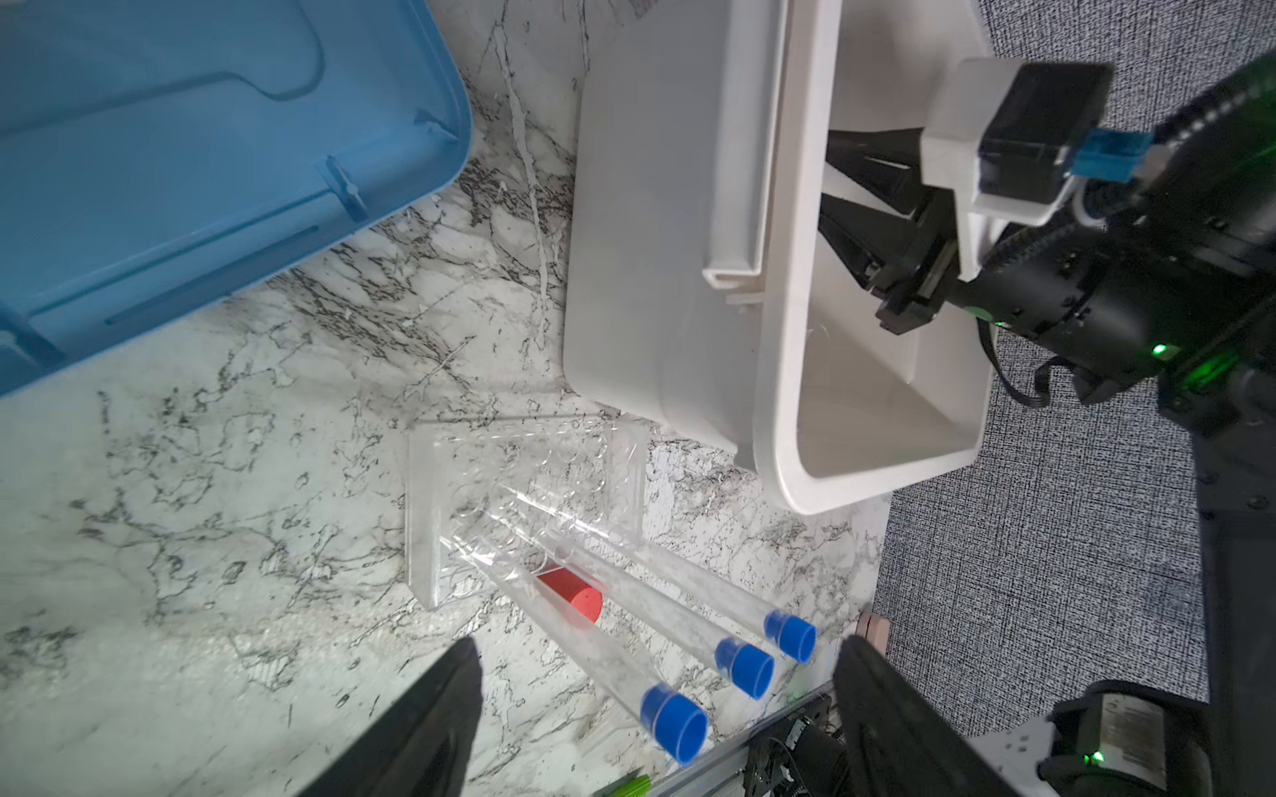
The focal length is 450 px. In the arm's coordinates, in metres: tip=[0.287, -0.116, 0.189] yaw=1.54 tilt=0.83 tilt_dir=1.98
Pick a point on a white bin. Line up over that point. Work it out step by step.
White bin: pixel (724, 333)
Spot straight below the gripper: (393, 478)
Offset right in the picture ≈ 0.078 m
Offset up in the picture ≈ 0.065 m
Picture right, in the arm's axes = (cos(yaw), sin(yaw)) = (cos(1.54), sin(1.54)) = (0.031, 1.000)
Picture up, in the arm's axes = (-sin(yaw), cos(yaw)) = (-1.000, 0.031)
Move = offset right × picture right + offset up × picture up = 0.078 × (0.031, 1.000) + 0.065 × (-1.000, 0.031) = (-0.063, 0.080) m
Target = tip + move = (0.287, -0.116) + (-0.063, 0.080) = (0.224, -0.036) m
Distance to move = √((-0.063)² + 0.080²) = 0.102 m
Lined up before the move (within 0.02 m)? 0.102 ≥ 0.02, so no
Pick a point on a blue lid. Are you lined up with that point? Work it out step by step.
Blue lid: pixel (675, 720)
Spot straight below the gripper: (393, 478)
Offset right in the picture ≈ 0.033 m
Offset up in the picture ≈ -0.048 m
Picture right, in the arm's axes = (cos(yaw), sin(yaw)) = (cos(1.54), sin(1.54)) = (0.031, 1.000)
Picture up, in the arm's axes = (-sin(yaw), cos(yaw)) = (-1.000, 0.031)
Move = offset right × picture right + offset up × picture up = 0.033 × (0.031, 1.000) + (-0.048) × (-1.000, 0.031) = (0.049, 0.032) m
Target = tip + move = (0.287, -0.116) + (0.049, 0.032) = (0.336, -0.084) m
Distance to move = √(0.049² + 0.032²) = 0.059 m
Lined up (within 0.02 m)? 0.059 ≥ 0.02, so no
